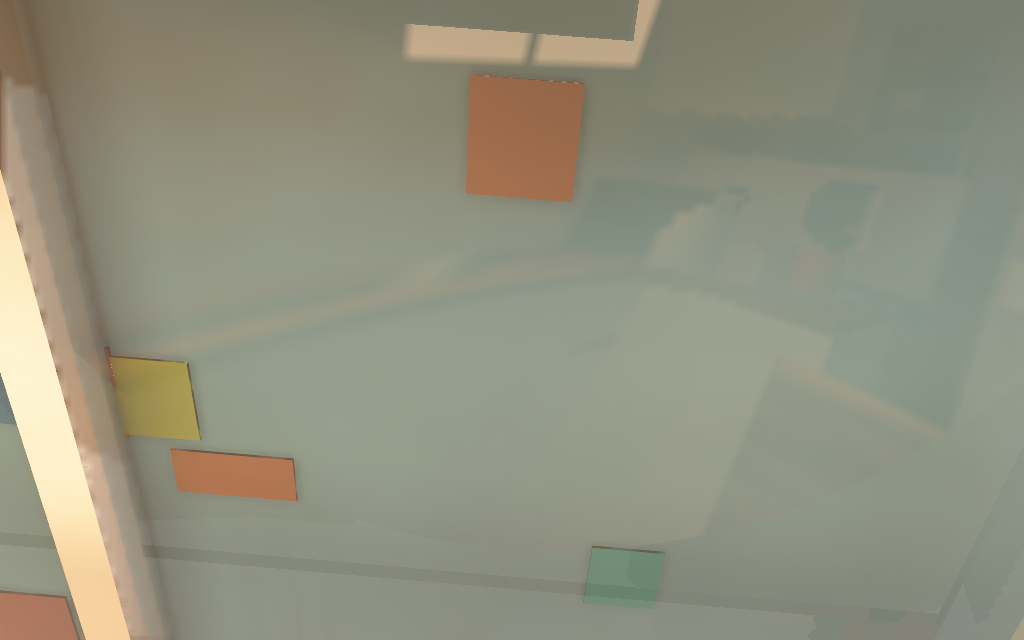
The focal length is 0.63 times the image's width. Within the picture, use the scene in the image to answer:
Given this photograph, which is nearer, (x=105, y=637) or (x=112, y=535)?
(x=112, y=535)

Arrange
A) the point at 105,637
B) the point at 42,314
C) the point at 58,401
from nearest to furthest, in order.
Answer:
1. the point at 42,314
2. the point at 58,401
3. the point at 105,637

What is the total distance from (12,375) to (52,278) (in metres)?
0.058

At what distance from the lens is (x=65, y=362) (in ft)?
1.133

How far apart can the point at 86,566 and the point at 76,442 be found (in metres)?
0.095

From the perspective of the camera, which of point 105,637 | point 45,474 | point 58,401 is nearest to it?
point 58,401

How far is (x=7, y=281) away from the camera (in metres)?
0.317

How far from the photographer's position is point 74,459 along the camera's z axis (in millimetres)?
364

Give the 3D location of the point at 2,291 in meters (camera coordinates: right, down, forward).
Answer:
(-0.248, -0.014, 0.320)

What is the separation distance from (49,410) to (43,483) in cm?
5.4

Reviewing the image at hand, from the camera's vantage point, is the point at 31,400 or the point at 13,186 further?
the point at 31,400

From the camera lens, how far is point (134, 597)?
1.408ft

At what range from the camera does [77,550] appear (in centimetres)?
39.5

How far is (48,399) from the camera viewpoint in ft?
1.138

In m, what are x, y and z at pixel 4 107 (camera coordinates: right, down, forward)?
(-0.225, -0.094, 0.292)

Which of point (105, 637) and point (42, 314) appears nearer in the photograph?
point (42, 314)

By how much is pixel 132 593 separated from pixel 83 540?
0.193 feet

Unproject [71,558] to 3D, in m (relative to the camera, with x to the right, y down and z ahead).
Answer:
(-0.267, 0.144, 0.398)

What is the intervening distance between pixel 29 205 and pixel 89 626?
0.918 ft

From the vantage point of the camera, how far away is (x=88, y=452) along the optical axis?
37.0 cm

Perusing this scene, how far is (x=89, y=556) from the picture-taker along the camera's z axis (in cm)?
39.7

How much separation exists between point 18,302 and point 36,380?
1.77 inches

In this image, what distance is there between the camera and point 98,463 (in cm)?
38.0
